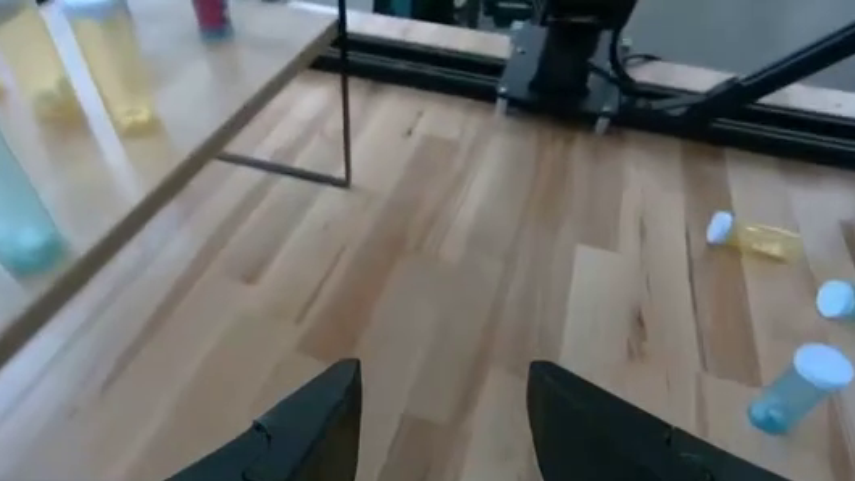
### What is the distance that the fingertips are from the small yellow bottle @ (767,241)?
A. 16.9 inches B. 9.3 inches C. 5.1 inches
A

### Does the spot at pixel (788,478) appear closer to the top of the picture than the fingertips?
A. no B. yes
A

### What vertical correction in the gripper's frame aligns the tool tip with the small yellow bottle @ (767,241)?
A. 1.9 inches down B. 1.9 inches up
A

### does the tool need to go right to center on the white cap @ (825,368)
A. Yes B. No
A

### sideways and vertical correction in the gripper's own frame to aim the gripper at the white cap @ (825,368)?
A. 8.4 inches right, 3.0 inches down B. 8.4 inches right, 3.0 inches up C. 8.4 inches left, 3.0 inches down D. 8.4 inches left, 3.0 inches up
A

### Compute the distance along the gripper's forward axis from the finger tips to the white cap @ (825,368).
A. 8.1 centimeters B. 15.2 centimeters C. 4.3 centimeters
B

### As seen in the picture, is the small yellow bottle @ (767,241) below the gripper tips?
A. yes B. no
B

